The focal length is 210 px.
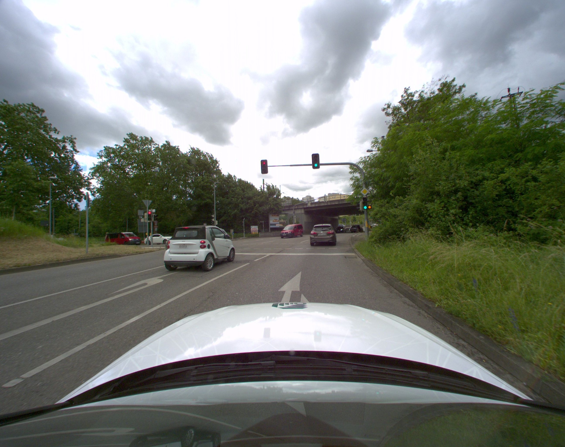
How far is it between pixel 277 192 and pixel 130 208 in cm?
3012

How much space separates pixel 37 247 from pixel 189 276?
36.2 ft

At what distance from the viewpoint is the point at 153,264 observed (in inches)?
337

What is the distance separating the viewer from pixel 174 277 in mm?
6274

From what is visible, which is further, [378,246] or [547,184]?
[378,246]

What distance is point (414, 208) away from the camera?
321 inches

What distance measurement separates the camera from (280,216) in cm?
4050

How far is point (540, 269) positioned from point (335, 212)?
49.0m

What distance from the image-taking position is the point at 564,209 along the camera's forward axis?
511cm

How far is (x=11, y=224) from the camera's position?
10.7m

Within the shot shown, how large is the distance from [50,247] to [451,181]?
19430mm

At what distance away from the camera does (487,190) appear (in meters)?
7.63

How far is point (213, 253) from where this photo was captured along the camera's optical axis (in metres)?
7.37

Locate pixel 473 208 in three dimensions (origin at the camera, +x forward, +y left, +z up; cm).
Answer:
(723, -639, 48)

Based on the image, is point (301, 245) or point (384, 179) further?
point (301, 245)

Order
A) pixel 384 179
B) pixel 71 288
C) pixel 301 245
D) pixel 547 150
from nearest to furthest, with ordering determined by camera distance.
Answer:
pixel 71 288, pixel 547 150, pixel 384 179, pixel 301 245

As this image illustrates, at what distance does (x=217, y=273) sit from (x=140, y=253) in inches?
361

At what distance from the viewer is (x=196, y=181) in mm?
41385

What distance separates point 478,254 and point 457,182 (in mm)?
3998

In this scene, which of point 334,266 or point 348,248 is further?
point 348,248

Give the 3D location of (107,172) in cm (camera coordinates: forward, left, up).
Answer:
(3335, 2829, 766)

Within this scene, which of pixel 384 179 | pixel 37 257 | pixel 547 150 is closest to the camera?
pixel 547 150

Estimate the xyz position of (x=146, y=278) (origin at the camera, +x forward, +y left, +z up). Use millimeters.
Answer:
(6197, 4105, -1616)
